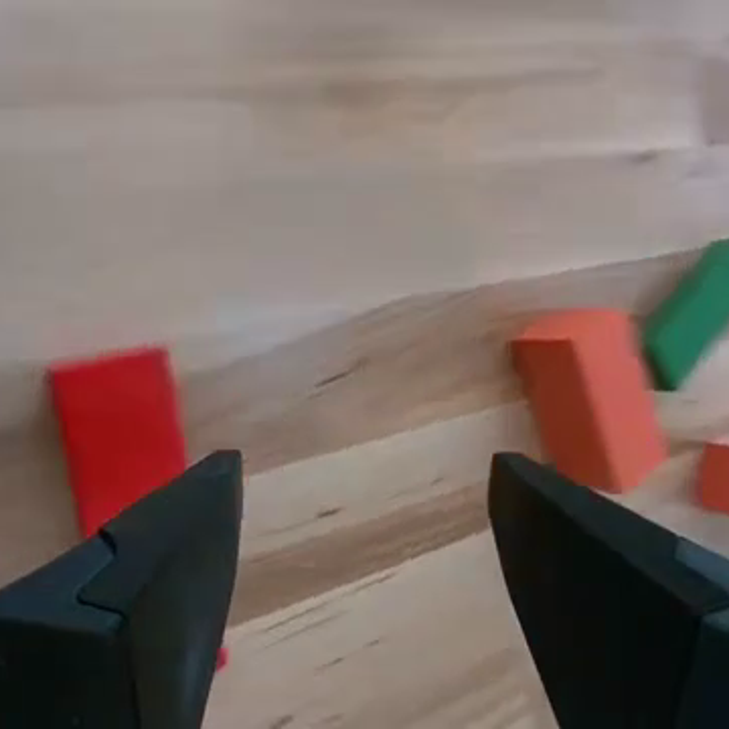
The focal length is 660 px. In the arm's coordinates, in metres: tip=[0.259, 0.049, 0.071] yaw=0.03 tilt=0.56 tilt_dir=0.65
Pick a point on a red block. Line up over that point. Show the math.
Red block: pixel (114, 391)
Spot straight below the gripper: (213, 427)
Offset right in the image ≈ -0.030 m
Offset up in the image ≈ 0.013 m
Image right, in the arm's axes = (cos(yaw), sin(yaw)) = (cos(0.03), sin(0.03)) = (1.000, 0.030)
Image up, in the arm's axes = (-sin(yaw), cos(yaw)) = (-0.030, 1.000)
Move = offset right * image right + offset up * image up = -0.030 * (1.000, 0.030) + 0.013 * (-0.030, 1.000) = (-0.030, 0.012) m
Target = tip + move = (0.259, 0.049) + (-0.030, 0.012) = (0.229, 0.061) m
Length of the move = sqrt((-0.030)^2 + 0.012^2) = 0.032 m
Lined up already (within 0.02 m)? 0.032 >= 0.02, so no
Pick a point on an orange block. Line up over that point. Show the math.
Orange block: pixel (578, 357)
Spot straight below the gripper: (213, 427)
Offset right in the image ≈ 0.116 m
Offset up in the image ≈ 0.020 m
Image right, in the arm's axes = (cos(yaw), sin(yaw)) = (cos(0.03), sin(0.03)) = (1.000, 0.030)
Image up, in the arm's axes = (-sin(yaw), cos(yaw)) = (-0.030, 1.000)
Move = offset right * image right + offset up * image up = 0.116 * (1.000, 0.030) + 0.020 * (-0.030, 1.000) = (0.115, 0.023) m
Target = tip + move = (0.259, 0.049) + (0.115, 0.023) = (0.374, 0.072) m
Length of the move = sqrt(0.115^2 + 0.023^2) = 0.117 m
Lined up already (within 0.02 m)? 0.117 >= 0.02, so no
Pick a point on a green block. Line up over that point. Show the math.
Green block: pixel (689, 322)
Spot straight below the gripper: (213, 427)
Offset right in the image ≈ 0.194 m
Offset up in the image ≈ 0.033 m
Image right, in the arm's axes = (cos(yaw), sin(yaw)) = (cos(0.03), sin(0.03)) = (1.000, 0.030)
Image up, in the arm's axes = (-sin(yaw), cos(yaw)) = (-0.030, 1.000)
Move = offset right * image right + offset up * image up = 0.194 * (1.000, 0.030) + 0.033 * (-0.030, 1.000) = (0.193, 0.039) m
Target = tip + move = (0.259, 0.049) + (0.193, 0.039) = (0.452, 0.088) m
Length of the move = sqrt(0.193^2 + 0.039^2) = 0.197 m
Lined up already (within 0.02 m)? 0.197 >= 0.02, so no
